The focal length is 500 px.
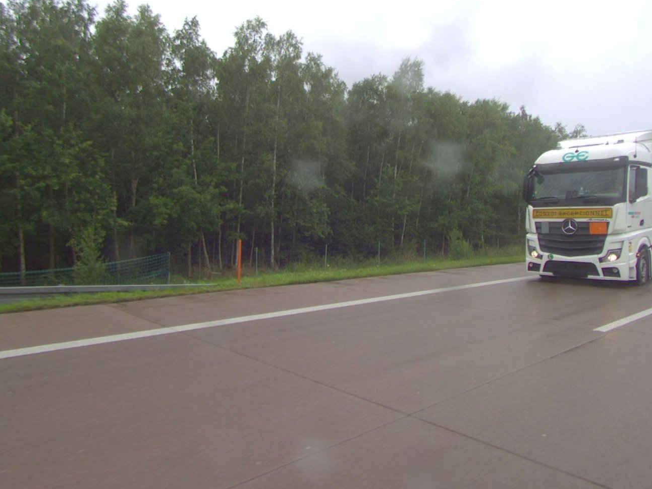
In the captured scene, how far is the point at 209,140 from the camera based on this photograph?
26.3m

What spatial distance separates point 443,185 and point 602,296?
31.0m

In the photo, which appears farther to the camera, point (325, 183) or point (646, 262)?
point (325, 183)

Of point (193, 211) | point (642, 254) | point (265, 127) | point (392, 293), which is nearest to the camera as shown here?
point (392, 293)

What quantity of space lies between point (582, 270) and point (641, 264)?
1.28 meters

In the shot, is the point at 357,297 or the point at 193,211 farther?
the point at 193,211

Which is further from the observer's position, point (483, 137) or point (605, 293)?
point (483, 137)

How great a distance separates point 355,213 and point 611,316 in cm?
2773

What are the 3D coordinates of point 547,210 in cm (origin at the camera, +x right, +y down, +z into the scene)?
(582, -87, 1352)

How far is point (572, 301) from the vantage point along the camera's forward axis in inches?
392

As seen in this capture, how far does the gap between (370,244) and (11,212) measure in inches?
860

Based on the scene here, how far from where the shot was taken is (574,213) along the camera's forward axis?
13.0 metres

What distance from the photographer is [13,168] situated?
19.1m

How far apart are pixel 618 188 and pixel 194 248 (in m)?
24.5

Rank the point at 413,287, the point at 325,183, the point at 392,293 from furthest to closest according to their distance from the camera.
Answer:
the point at 325,183 → the point at 413,287 → the point at 392,293

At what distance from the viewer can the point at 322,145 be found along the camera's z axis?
102 feet

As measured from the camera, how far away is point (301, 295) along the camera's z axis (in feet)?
33.4

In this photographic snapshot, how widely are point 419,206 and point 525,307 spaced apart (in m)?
30.3

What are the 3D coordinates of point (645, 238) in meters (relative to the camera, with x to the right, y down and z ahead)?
(7.80, -0.15, 12.73)

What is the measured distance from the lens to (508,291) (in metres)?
11.2

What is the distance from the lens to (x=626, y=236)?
12.3 metres

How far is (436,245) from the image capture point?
42003 millimetres

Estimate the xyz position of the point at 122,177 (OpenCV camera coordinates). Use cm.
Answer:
(-1316, -416, 3160)
